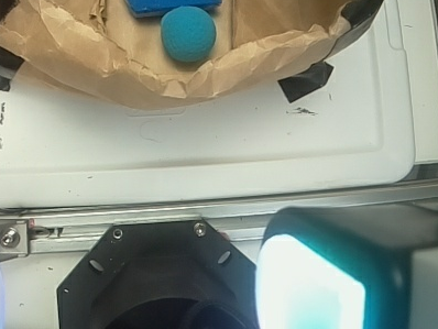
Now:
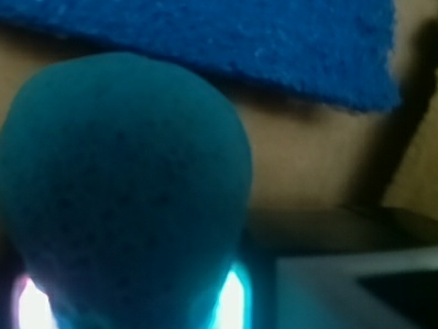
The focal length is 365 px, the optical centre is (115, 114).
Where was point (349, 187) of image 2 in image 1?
[230, 27]
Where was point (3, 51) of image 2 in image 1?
[140, 21]
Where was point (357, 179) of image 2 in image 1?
[231, 25]
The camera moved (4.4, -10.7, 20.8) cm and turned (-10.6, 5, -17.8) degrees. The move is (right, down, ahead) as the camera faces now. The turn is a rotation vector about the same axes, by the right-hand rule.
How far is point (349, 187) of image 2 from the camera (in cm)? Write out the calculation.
Match in image 1: (230, 27)
Lens distortion: too large to triangulate
Estimated depth ≈ 7.0 cm
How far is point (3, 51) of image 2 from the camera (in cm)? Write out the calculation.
Match in image 1: (140, 21)
Lens distortion: small
With the camera's turn undone = (140, 21) rotated by (10.6, -5, 17.8) degrees = (149, -45)
Parallax in x = 149 − 3 = 146 px
Pixels from centre = 149 − 115 = 34 px
Depth = (focal length × move right − pixels from centre × move ahead) ÷ parallax = (365 × 4.4 − 34 × 20.8) ÷ 146 = (1606 − 707.2) ÷ 146 = 898.8 ÷ 146 = 6.2 cm
